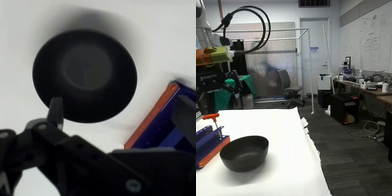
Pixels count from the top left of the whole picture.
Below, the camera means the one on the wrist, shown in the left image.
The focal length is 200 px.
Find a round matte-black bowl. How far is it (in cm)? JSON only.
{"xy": [86, 68], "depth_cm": 39.0}
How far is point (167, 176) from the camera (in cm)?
8.0
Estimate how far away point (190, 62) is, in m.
0.379
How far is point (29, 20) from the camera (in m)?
0.364
